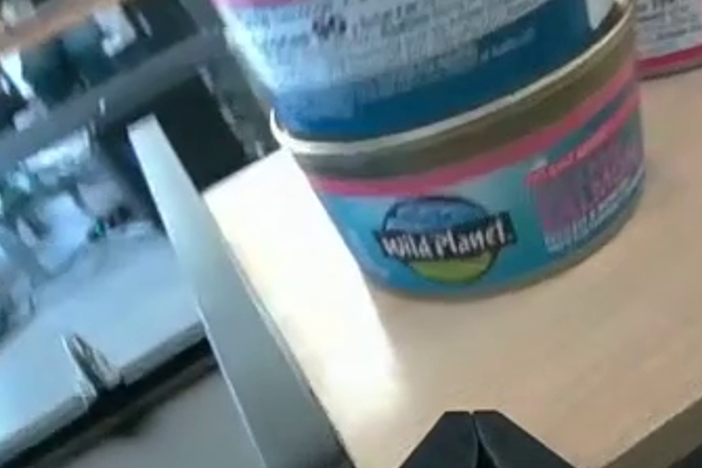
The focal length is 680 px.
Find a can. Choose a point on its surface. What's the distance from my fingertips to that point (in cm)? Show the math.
Where the fingertips would meet: pixel (477, 445), depth ≈ 11.0 cm
Can: pixel (474, 202), depth ≈ 14.2 cm
Forward = object depth - fingertip depth = 14.2 - 11.0 = 3.2 cm
Right of the fingertips ≈ 0.2 cm
Down from the fingertips ≈ -4.5 cm
Total distance = sqrt(forward^2 + right^2 + down^2) = sqrt(3.2^2 + 0.2^2 + (-4.5)^2) = 5.5 cm
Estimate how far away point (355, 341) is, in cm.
16.2
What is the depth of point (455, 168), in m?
0.137
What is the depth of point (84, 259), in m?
2.990
